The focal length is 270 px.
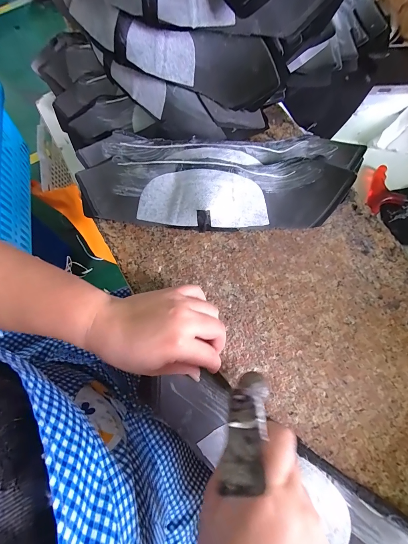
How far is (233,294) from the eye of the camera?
309 mm

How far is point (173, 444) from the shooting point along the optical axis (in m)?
0.333

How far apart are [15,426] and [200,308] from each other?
15.5 cm

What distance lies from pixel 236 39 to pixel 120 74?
0.456 feet

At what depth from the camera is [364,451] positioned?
0.868ft

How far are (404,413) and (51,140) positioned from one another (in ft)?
2.878

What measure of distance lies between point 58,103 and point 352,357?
0.511 metres

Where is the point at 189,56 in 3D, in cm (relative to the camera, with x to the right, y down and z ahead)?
(-1.5, -23.3, 29.1)

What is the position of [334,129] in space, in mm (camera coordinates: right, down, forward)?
(187, -205, 386)

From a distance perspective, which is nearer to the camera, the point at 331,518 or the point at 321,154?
the point at 331,518

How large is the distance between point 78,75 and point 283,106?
0.294m

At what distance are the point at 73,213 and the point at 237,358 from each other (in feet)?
1.934

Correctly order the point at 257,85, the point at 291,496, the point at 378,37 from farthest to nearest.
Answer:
the point at 378,37, the point at 257,85, the point at 291,496

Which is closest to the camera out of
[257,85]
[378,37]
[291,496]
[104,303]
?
[291,496]

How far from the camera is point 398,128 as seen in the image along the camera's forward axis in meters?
0.380

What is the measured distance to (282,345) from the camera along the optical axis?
29.2 cm

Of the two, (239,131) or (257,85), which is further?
(239,131)

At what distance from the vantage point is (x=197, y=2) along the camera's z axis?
0.786 ft

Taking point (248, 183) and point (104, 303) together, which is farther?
point (248, 183)

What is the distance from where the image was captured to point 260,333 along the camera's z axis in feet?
0.973

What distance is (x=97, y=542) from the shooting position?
14.2cm

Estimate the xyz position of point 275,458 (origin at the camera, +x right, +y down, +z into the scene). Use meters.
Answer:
(0.046, 0.120, 0.173)

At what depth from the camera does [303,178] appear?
1.013 ft
